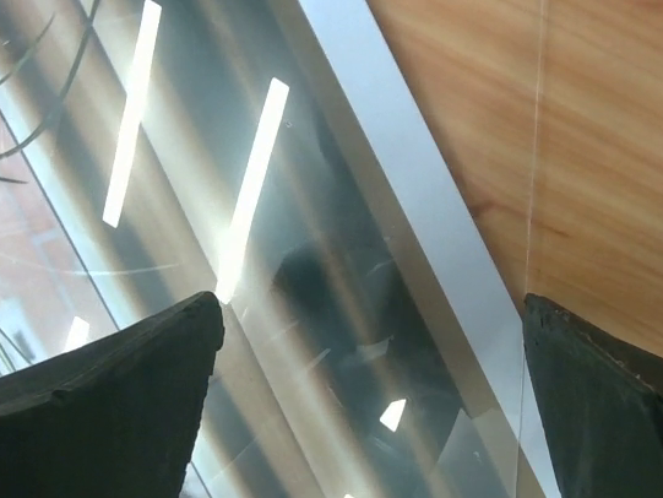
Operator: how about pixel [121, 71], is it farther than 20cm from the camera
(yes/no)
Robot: No.
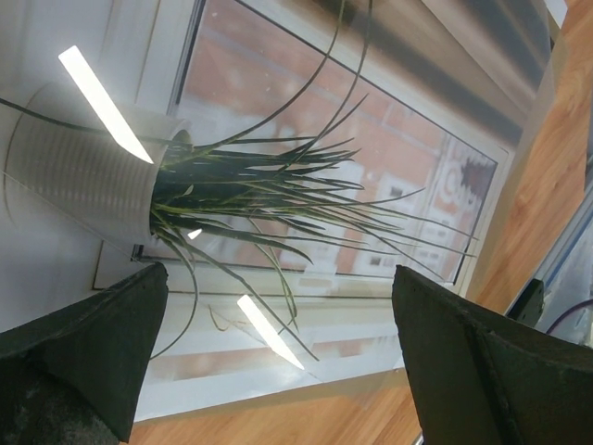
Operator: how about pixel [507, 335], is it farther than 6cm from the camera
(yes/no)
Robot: Yes.
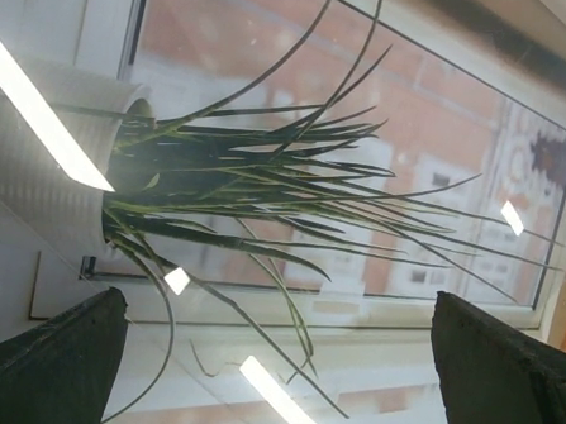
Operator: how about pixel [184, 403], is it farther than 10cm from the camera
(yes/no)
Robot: Yes.
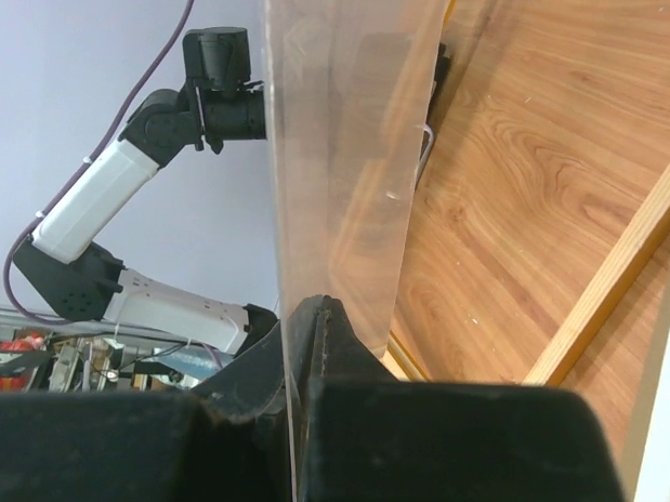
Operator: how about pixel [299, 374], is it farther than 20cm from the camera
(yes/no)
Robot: No.
